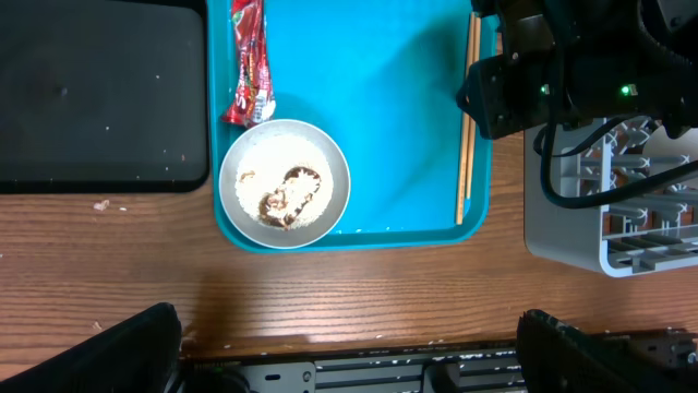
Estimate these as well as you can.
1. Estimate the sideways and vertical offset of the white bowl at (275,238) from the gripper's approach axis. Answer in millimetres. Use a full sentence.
The sideways and vertical offset from the gripper's axis to the white bowl at (275,238) is 74 mm left and 118 mm down.
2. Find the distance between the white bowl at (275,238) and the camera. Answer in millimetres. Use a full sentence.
From where the picture was taken, the white bowl is about 351 mm away.
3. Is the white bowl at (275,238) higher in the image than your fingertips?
Yes.
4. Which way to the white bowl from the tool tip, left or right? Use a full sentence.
To reach the white bowl, the hand has to go left.
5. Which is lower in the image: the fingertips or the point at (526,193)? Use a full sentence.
The fingertips are lower in the image.
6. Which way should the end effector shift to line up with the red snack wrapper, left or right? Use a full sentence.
The red snack wrapper lies to the gripper's left.
